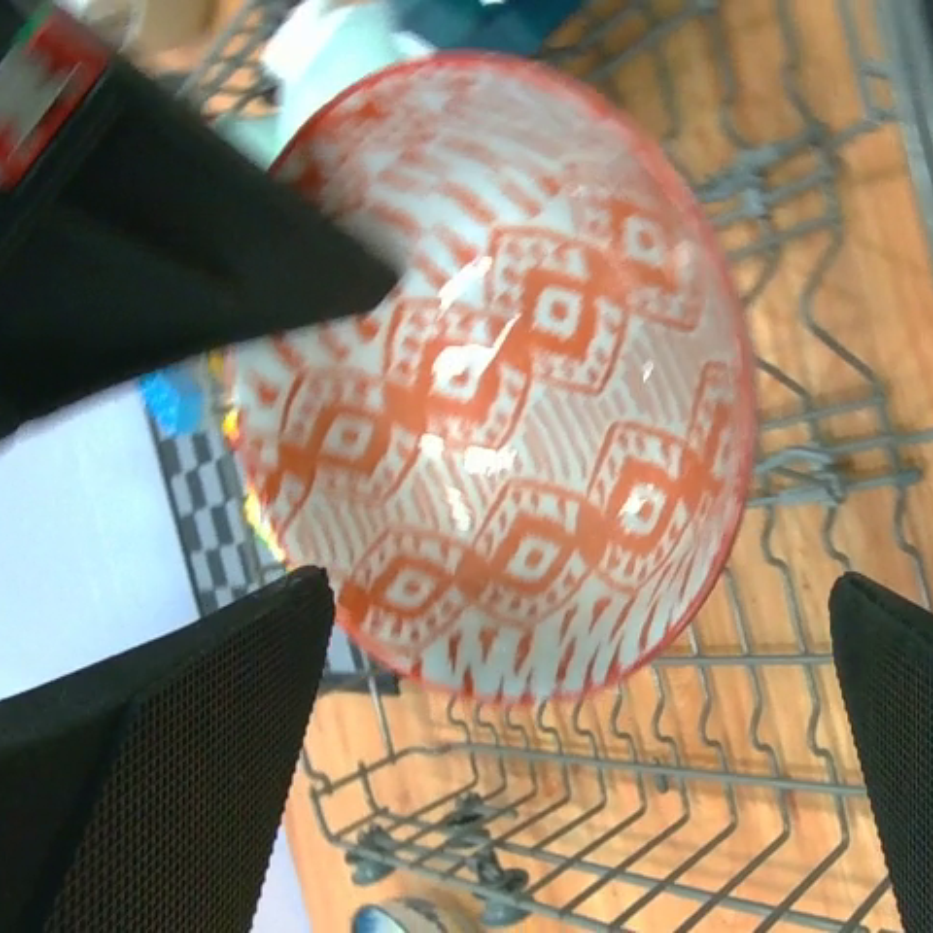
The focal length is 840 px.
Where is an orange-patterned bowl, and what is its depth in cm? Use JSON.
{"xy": [494, 438], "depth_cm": 20.0}
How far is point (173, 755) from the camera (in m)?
0.09
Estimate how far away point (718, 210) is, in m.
0.35
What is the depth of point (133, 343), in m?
0.16
